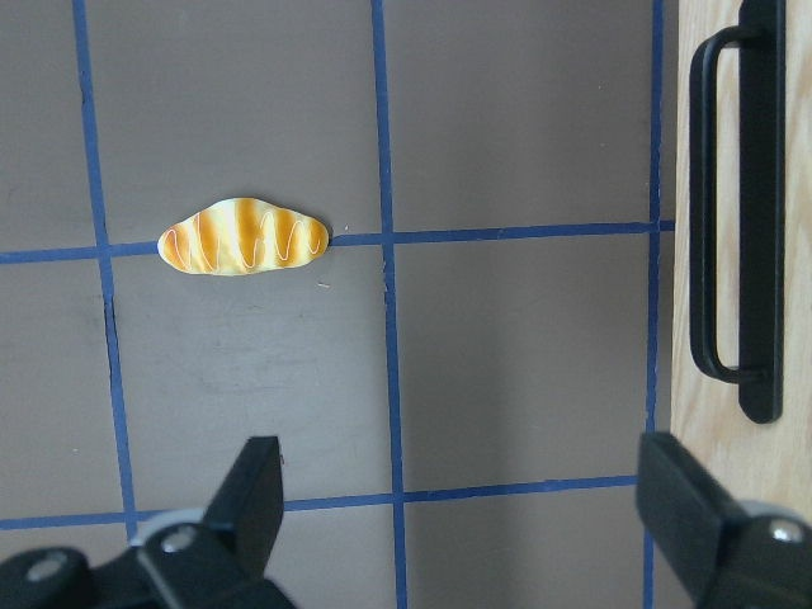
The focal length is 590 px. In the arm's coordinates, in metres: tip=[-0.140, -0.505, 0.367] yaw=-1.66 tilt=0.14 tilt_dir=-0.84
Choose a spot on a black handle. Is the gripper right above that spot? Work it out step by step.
Black handle: pixel (756, 34)
Going straight down, the gripper lands at: (399, 304)
Gap right in the image ≈ 0.166 m
Gap up in the image ≈ 0.153 m
Image right, in the arm's axes = (cos(yaw), sin(yaw)) = (cos(-1.66), sin(-1.66)) = (-0.089, -0.996)
Image up, in the arm's axes = (-sin(yaw), cos(yaw)) = (0.996, -0.089)
Move = gap right · image right + gap up · image up = 0.166 · (-0.089, -0.996) + 0.153 · (0.996, -0.089) = (0.138, -0.179) m
Target = tip + move = (-0.140, -0.505) + (0.138, -0.179) = (-0.002, -0.684) m
Distance to move = √(0.138² + (-0.179)²) = 0.226 m
Lined up (within 0.02 m)? 0.226 ≥ 0.02, so no
